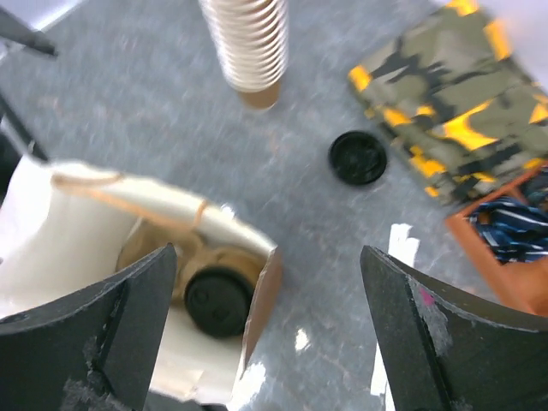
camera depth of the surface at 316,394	461 millimetres.
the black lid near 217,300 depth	373 millimetres.
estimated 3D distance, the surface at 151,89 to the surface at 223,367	490 millimetres.
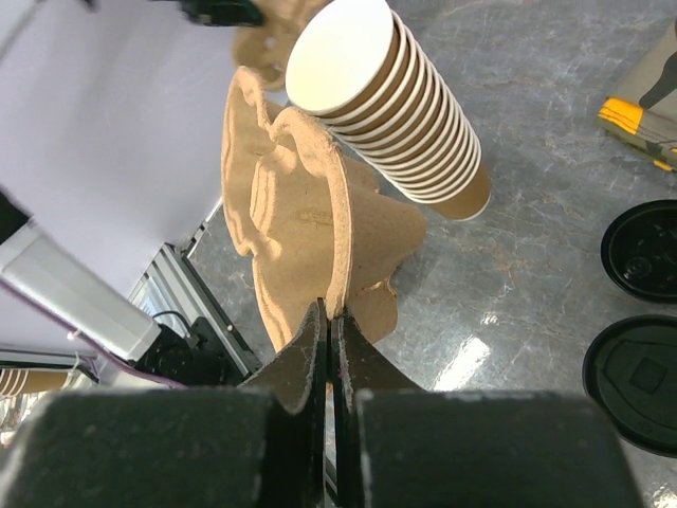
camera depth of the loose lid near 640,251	360 millimetres.
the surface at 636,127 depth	368 millimetres.
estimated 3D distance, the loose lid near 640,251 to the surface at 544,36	282 millimetres.
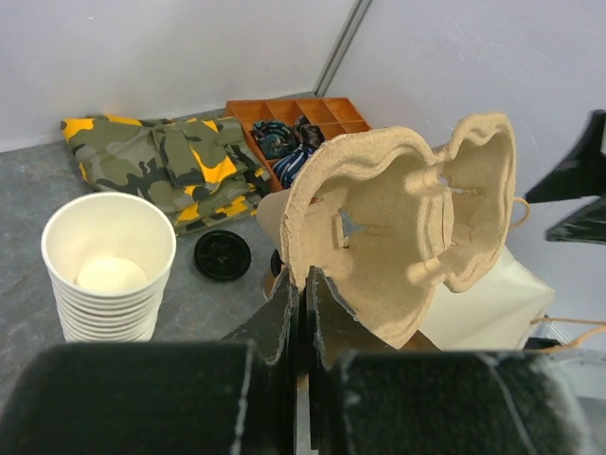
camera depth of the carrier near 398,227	187 millimetres.
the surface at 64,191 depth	564 millimetres.
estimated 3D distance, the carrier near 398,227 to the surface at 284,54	769 millimetres.
